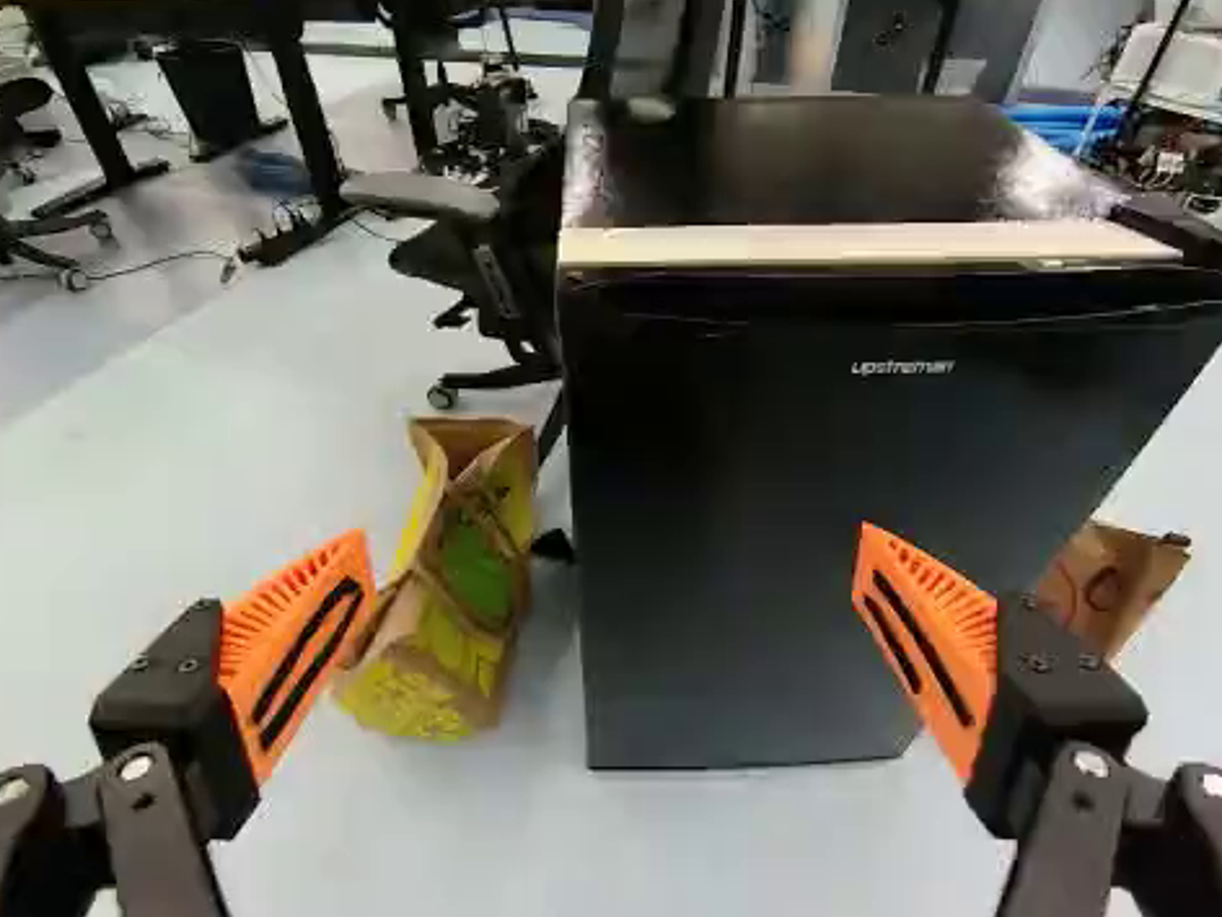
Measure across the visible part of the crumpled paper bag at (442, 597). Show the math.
Actual size ≈ 48.3 cm
Edges: (407, 736), (488, 417)
Size in pixels = √((488 - 407)² + (736 - 417)²) = 329 px
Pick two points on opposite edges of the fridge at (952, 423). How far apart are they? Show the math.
Actual size ≈ 44.9 cm
Edges: (571, 440), (1166, 415)
Size in pixels = √((1166 - 571)² + (440 - 415)²) = 596 px
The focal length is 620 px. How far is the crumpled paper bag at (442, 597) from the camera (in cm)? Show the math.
Distance = focal length · actual size / size in pixels = 620 · 48.3 / 329 = 91.0 cm
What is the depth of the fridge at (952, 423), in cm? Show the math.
Distance = focal length · actual size / size in pixels = 620 · 44.9 / 596 = 46.7 cm
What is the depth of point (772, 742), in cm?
83.2
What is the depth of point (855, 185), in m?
0.488
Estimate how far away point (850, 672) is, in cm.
70.8
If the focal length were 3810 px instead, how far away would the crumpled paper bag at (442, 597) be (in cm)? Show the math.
Distance = focal length · actual size / size in pixels = 3810 · 48.3 / 329 = 559.3 cm
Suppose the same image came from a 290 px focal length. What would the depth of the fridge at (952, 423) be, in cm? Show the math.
Distance = focal length · actual size / size in pixels = 290 · 44.9 / 596 = 21.8 cm
